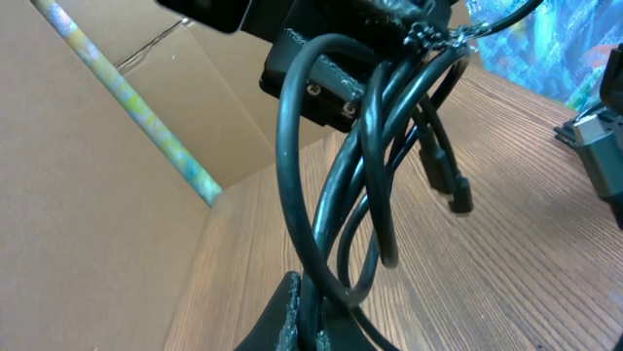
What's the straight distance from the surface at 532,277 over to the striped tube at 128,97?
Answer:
About 35.5 inches.
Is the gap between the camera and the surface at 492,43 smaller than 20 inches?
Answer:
Nope.
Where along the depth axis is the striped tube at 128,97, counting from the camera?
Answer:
About 31.6 inches.
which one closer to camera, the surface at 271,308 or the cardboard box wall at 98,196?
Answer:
The surface at 271,308.
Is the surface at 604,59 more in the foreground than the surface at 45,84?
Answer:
Nope.
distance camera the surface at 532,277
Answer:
About 13.8 inches.
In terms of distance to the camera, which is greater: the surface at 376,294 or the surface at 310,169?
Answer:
The surface at 310,169.
